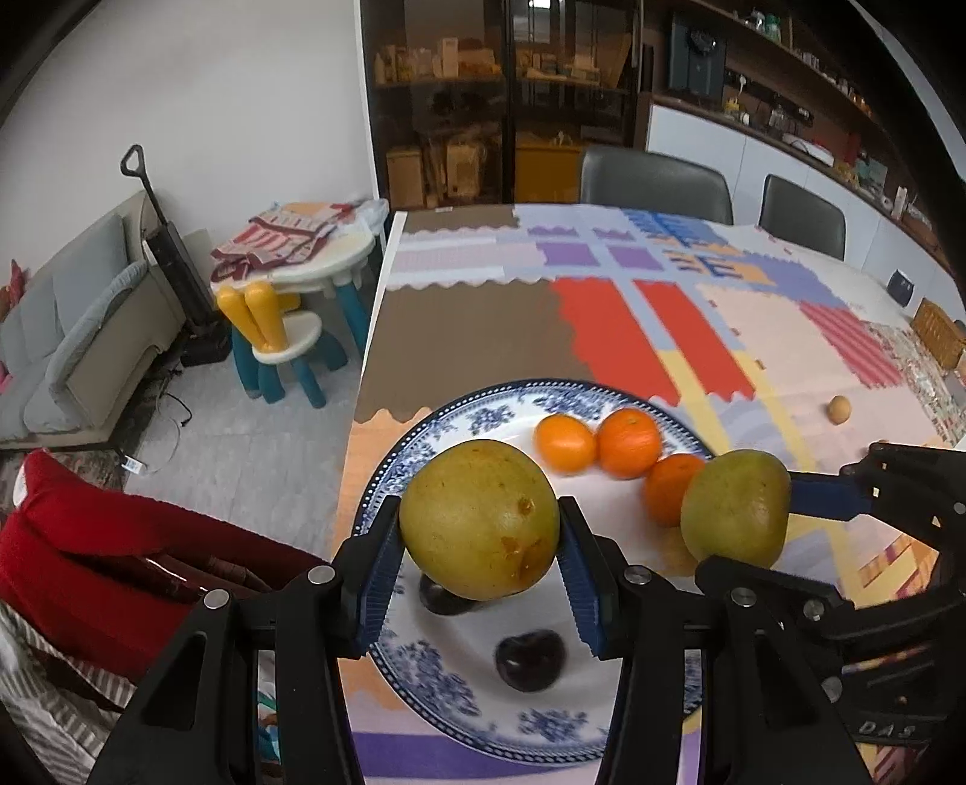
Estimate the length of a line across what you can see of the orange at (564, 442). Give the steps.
Physical span ≈ 3.5 cm
Endpoints: (542, 420), (588, 466)
Apparent span = √((588 - 542)² + (466 - 420)²) = 65 px
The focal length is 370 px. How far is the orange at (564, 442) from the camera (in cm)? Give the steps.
Distance = focal length · physical span / apparent span = 370 · 3.5 / 65 = 19.9 cm
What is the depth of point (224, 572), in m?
0.222
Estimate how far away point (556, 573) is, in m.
0.166
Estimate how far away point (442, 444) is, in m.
0.210
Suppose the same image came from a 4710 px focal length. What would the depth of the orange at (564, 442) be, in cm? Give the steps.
Distance = focal length · physical span / apparent span = 4710 · 3.5 / 65 = 253.6 cm
